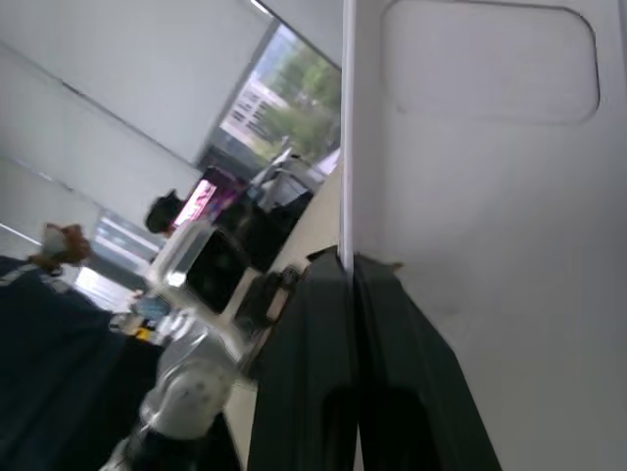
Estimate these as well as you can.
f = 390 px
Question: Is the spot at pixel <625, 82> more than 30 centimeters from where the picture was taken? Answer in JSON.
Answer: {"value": false}

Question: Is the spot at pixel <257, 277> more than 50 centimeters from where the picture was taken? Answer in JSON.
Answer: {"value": false}

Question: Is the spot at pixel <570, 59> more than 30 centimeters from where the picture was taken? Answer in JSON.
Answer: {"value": false}

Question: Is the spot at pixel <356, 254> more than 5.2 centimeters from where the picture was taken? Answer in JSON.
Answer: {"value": true}

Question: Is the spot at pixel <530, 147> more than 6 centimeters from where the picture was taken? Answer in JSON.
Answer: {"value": true}

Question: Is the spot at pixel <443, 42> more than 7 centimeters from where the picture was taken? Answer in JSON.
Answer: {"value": true}

